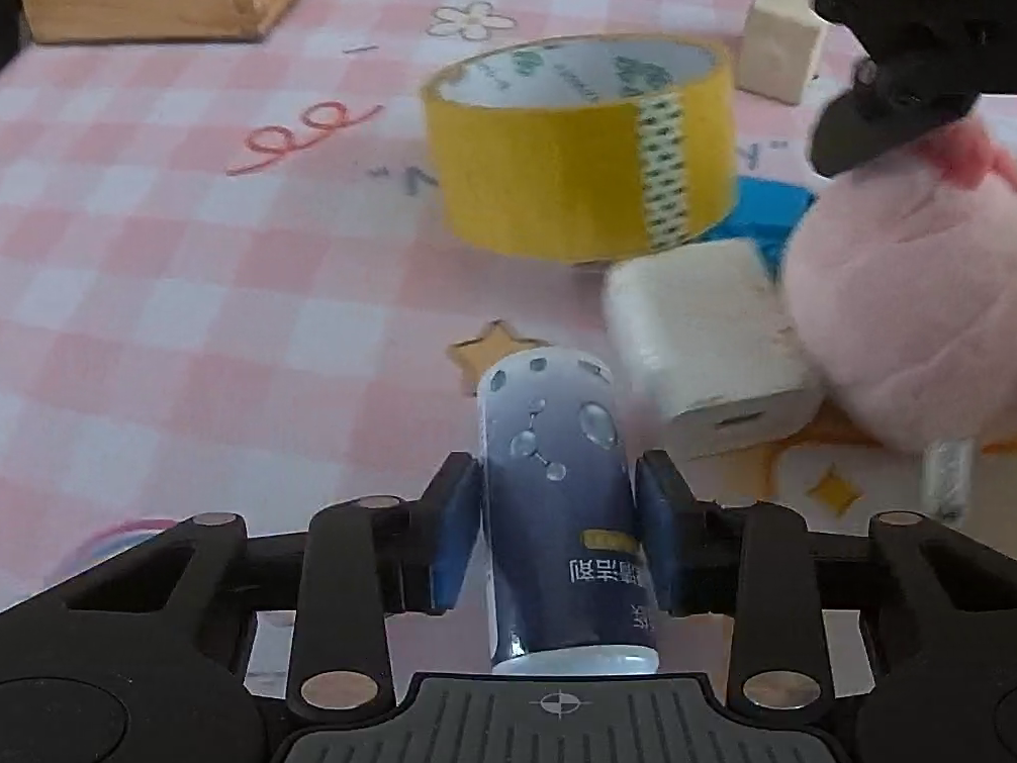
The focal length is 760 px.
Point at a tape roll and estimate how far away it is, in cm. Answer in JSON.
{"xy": [569, 148], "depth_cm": 18.5}
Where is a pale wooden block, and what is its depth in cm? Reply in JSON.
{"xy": [782, 38], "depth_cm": 28.0}
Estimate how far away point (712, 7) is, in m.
0.35
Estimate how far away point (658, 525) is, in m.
0.11
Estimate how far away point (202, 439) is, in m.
0.18
